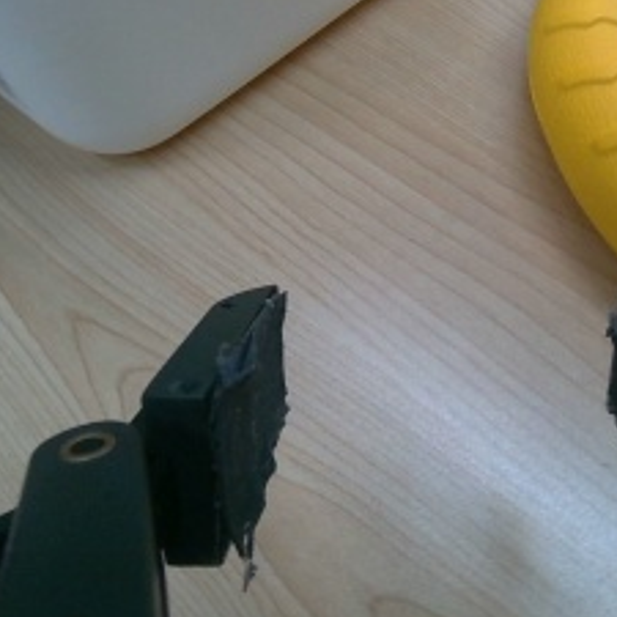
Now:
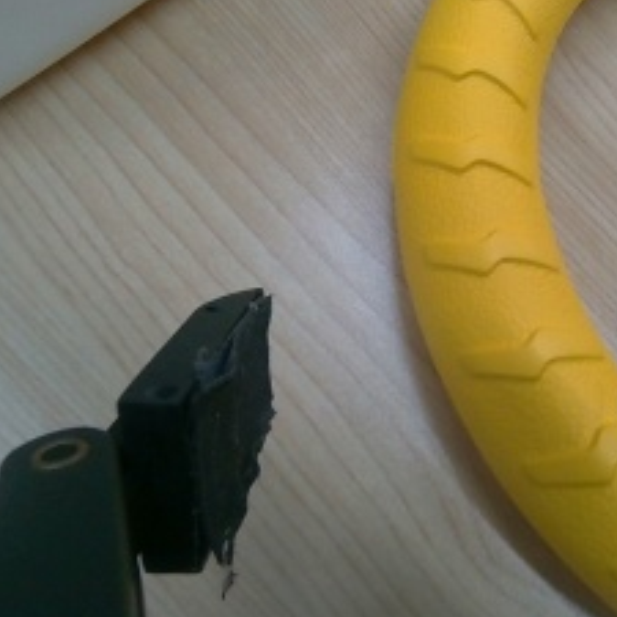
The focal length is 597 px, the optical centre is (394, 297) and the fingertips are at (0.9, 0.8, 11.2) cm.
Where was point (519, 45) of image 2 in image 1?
out of view
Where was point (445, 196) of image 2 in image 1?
[602, 100]
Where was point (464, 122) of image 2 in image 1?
[602, 51]
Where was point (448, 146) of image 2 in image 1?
[594, 68]
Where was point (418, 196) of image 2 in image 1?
[575, 109]
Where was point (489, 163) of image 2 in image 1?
out of view
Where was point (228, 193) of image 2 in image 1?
[392, 167]
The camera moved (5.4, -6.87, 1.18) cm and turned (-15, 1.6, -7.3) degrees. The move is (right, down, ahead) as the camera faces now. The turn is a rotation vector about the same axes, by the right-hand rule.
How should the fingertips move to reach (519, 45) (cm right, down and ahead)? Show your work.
Match in image 1: out of view, so can't triangulate
Depth by eye ≈ 15.6 cm
Right of the camera = (x - centre x) × depth / focal length = (519 - 394) × 15.6 / 597 = 3.3 cm
Down from the camera = (y - centre y) × depth / focal length = (45 - 297) × 15.6 / 597 = -6.6 cm
From the fingertips = (right, down, depth) - fingertips = (3.3, -6.6, 15.6) - (0.9, 0.8, 11.2) = (2.4, -7.4, 4.4) cm
Between the fingers? no
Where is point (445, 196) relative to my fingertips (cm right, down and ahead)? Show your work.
Match in image 1: (602, 100)
Lens distortion: small
Corrected for the turn = (602, 100) rotated by (15, -1.6, 7.3) degrees = (645, -58)
Disparity in y = -58 - 196 = -254 px
Pixels from centre = -58 - 297 = -355 px
Depth = (focal length × move down - pixels from centre × move ahead) / disparity = (597 × (-6.87) - (-355) × 1.18) / (-254) = (-4101.39 - (-418.9)) / (-254) = -3682.49 / (-254) = 14.5 cm
Right of the camera = (x - centre x) × depth / focal length = (445 - 394) × 14.5 / 597 = 1.2 cm
Down from the camera = (y - centre y) × depth / focal length = (196 - 297) × 14.5 / 597 = -2.5 cm
From the fingertips = (right, down, depth) - fingertips = (1.2, -2.5, 14.5) - (0.9, 0.8, 11.2) = (0.3, -3.3, 3.3) cm
Between the fingers? no
